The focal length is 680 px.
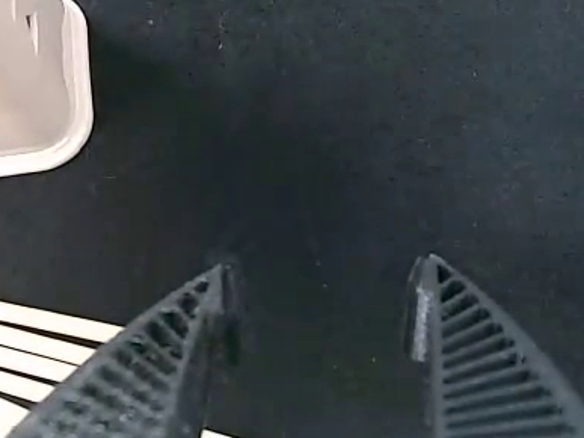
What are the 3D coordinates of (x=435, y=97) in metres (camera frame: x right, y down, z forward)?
(0.048, -0.041, 0.230)

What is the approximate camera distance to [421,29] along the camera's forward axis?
0.239m

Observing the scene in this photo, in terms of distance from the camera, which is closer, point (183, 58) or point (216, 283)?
point (216, 283)

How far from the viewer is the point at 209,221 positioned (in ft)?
0.723

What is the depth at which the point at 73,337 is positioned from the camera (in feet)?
0.683

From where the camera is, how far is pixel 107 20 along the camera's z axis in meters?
0.249

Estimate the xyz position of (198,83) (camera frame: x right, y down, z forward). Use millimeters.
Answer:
(-33, -47, 238)

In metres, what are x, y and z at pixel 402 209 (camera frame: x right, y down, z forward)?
(0.035, -0.003, 0.217)

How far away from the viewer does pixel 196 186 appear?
0.737ft

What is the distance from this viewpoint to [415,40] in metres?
0.238

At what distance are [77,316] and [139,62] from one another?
91 millimetres

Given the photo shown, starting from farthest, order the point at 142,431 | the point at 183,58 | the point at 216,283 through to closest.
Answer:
the point at 183,58, the point at 216,283, the point at 142,431

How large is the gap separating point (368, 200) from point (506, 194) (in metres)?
0.043

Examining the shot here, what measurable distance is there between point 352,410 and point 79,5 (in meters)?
0.174

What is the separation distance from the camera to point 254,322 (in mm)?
209

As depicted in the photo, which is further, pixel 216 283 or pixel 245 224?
pixel 245 224

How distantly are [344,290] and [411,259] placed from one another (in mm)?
23

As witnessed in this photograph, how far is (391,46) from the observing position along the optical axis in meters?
0.238

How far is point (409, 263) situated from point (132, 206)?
91 millimetres

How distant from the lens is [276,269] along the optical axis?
0.700 ft

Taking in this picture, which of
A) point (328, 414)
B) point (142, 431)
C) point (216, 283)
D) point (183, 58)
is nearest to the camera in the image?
point (142, 431)

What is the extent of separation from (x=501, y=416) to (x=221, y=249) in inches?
5.23

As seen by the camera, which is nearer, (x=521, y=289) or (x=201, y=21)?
(x=521, y=289)
